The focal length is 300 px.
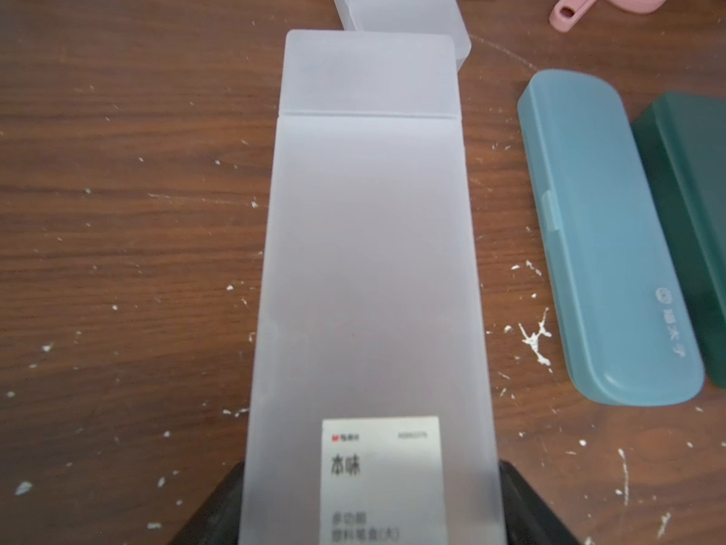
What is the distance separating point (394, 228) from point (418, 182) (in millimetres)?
20

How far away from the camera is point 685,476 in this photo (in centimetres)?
16.0

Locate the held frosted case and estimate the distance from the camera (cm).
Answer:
[367, 264], 9.9 cm

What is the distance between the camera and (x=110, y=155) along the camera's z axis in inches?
6.92

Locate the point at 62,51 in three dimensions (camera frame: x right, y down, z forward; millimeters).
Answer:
(-173, -119, 193)

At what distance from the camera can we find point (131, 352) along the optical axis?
146 mm

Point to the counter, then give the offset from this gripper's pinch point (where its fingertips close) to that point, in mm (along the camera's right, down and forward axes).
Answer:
[83,236], offset (-143, -72, 68)

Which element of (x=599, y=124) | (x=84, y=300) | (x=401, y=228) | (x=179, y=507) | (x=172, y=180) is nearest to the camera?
(x=401, y=228)

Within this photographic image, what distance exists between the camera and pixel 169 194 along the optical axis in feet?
0.568

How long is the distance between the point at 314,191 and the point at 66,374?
13.7 centimetres

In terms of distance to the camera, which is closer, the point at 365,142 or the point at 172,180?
the point at 365,142

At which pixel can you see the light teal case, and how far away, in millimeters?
(603, 245), 182 millimeters

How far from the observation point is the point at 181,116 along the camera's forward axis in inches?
7.47

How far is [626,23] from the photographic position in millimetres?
291

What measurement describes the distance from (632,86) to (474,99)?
160 mm

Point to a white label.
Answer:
[380,476]

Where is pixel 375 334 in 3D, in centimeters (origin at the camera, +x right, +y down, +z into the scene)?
(0.4, 1.7, 8.9)

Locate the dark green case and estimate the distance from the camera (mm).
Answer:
(715, 245), 190 mm

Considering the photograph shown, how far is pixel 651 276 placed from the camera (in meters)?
0.179

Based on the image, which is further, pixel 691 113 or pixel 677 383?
pixel 691 113

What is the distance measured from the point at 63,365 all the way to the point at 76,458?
3.8cm

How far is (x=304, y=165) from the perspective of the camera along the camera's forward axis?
112mm
